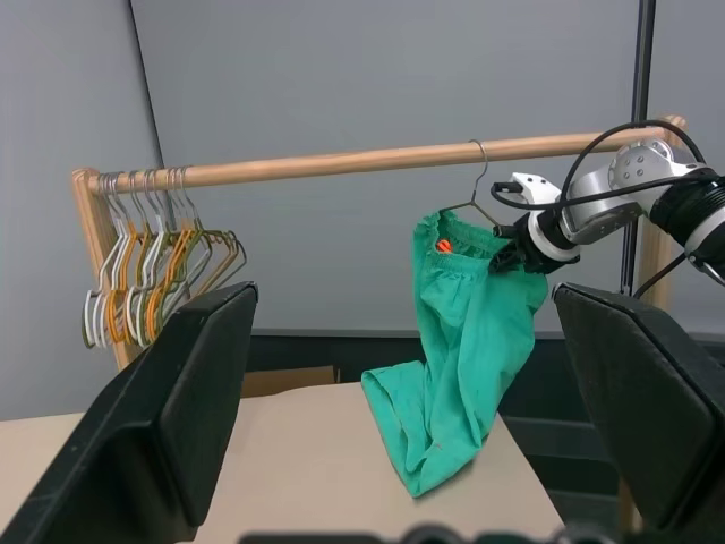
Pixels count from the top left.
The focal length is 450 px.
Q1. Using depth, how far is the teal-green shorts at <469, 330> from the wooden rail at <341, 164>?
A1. About 26.0 cm, straight-line.

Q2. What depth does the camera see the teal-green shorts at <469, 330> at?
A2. It's about 52.3 cm away.

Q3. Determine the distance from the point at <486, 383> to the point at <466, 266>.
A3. I'd say 15.1 cm.

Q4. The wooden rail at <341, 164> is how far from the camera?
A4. It's 57.0 cm away.

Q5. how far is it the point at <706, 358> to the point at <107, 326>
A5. Around 56.4 cm, point to point.

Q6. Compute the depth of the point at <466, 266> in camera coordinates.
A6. Maybe 57.3 cm.

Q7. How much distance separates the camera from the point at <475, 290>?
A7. Approximately 54.5 cm.

